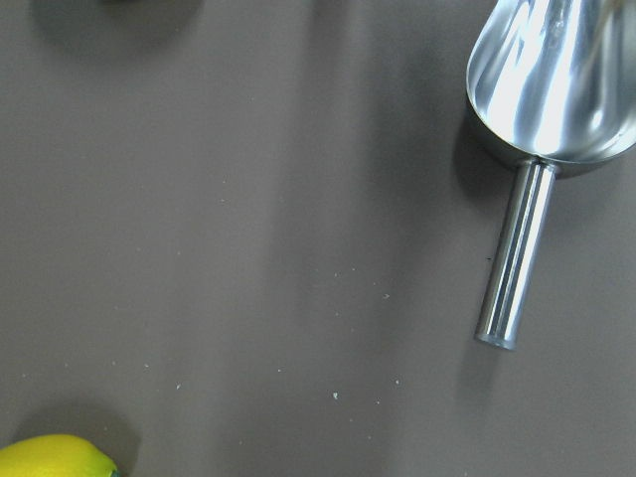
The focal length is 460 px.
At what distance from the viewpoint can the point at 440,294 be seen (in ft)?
0.896

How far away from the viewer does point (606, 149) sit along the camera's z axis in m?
0.237

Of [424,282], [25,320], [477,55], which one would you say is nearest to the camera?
[477,55]

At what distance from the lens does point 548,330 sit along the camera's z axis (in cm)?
26.2

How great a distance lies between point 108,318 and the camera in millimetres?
299

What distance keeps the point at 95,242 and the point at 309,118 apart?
164 millimetres

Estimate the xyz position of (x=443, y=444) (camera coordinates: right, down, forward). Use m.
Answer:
(0.071, 0.118, 0.261)

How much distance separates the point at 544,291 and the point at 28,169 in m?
0.347

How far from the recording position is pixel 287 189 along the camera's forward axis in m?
0.294

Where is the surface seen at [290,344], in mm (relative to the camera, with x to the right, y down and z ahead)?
(-17, 66, 281)

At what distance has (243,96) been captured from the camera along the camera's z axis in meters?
0.307

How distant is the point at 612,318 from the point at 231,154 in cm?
24.9

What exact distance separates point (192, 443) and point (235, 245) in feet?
0.406

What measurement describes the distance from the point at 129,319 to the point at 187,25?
0.204 m

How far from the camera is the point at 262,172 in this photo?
11.73 inches

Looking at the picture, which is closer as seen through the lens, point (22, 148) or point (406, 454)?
point (406, 454)

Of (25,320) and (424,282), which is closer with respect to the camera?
(424,282)

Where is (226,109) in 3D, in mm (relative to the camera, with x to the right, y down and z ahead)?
(-62, -85, 307)

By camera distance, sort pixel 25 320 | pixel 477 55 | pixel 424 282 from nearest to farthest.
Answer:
1. pixel 477 55
2. pixel 424 282
3. pixel 25 320

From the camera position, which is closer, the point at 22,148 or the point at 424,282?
the point at 424,282

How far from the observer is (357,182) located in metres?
0.289

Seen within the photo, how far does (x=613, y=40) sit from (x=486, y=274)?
0.150 meters

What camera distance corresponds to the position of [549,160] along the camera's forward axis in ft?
0.733
